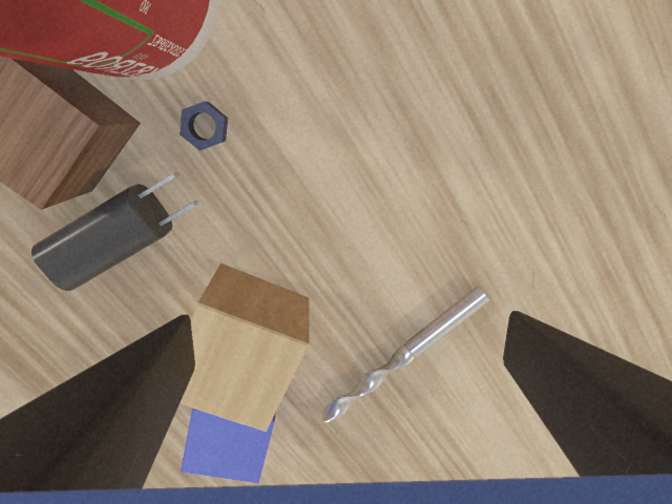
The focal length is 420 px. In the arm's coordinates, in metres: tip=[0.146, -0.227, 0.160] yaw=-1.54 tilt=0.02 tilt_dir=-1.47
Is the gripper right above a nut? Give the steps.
Nut: pixel (191, 131)
Spot straight below the gripper: (337, 261)
Error right in the picture ~ -0.058 m
Error up in the picture ~ 0.056 m
Picture right, in the arm's axes = (cos(yaw), sin(yaw)) = (cos(-1.54), sin(-1.54)) = (0.031, -1.000)
Picture up, in the arm's axes = (-sin(yaw), cos(yaw)) = (1.000, 0.031)
Move = error right * picture right + error up * picture up = -0.058 * (0.031, -1.000) + 0.056 * (1.000, 0.031) = (0.054, 0.060) m
Goal = tip + move = (0.146, -0.227) + (0.054, 0.060) = (0.200, -0.167) m
Distance to move = sqrt(0.054**2 + 0.060**2) = 0.081 m
Lined up (within 0.02 m)? 0.081 >= 0.02, so no
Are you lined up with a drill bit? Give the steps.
Drill bit: pixel (411, 350)
Spot straight below the gripper: (337, 261)
Error right in the picture ~ 0.034 m
Error up in the picture ~ -0.042 m
Picture right, in the arm's axes = (cos(yaw), sin(yaw)) = (cos(-1.54), sin(-1.54)) = (0.031, -1.000)
Picture up, in the arm's axes = (-sin(yaw), cos(yaw)) = (1.000, 0.031)
Move = error right * picture right + error up * picture up = 0.034 * (0.031, -1.000) + (-0.042) * (1.000, 0.031) = (-0.041, -0.035) m
Goal = tip + move = (0.146, -0.227) + (-0.041, -0.035) = (0.105, -0.262) m
Distance to move = sqrt((-0.041)**2 + (-0.035)**2) = 0.054 m
Lined up (within 0.02 m)? 0.054 >= 0.02, so no
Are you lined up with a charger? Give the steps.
Charger: pixel (105, 236)
Spot straight below the gripper: (337, 261)
Error right in the picture ~ -0.088 m
Error up in the picture ~ 0.020 m
Picture right, in the arm's axes = (cos(yaw), sin(yaw)) = (cos(-1.54), sin(-1.54)) = (0.031, -1.000)
Picture up, in the arm's axes = (-sin(yaw), cos(yaw)) = (1.000, 0.031)
Move = error right * picture right + error up * picture up = -0.088 * (0.031, -1.000) + 0.020 * (1.000, 0.031) = (0.017, 0.089) m
Goal = tip + move = (0.146, -0.227) + (0.017, 0.089) = (0.163, -0.138) m
Distance to move = sqrt(0.017**2 + 0.089**2) = 0.091 m
Lined up (within 0.02 m)? 0.091 >= 0.02, so no
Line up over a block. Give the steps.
Block: pixel (246, 347)
Spot straight below the gripper: (337, 261)
Error right in the picture ~ -0.037 m
Error up in the picture ~ -0.018 m
Picture right, in the arm's axes = (cos(yaw), sin(yaw)) = (cos(-1.54), sin(-1.54)) = (0.031, -1.000)
Picture up, in the arm's axes = (-sin(yaw), cos(yaw)) = (1.000, 0.031)
Move = error right * picture right + error up * picture up = -0.037 * (0.031, -1.000) + (-0.018) * (1.000, 0.031) = (-0.019, 0.036) m
Goal = tip + move = (0.146, -0.227) + (-0.019, 0.036) = (0.127, -0.191) m
Distance to move = sqrt((-0.019)**2 + 0.036**2) = 0.041 m
Lined up to begin with (within 0.02 m)? 0.041 >= 0.02, so no
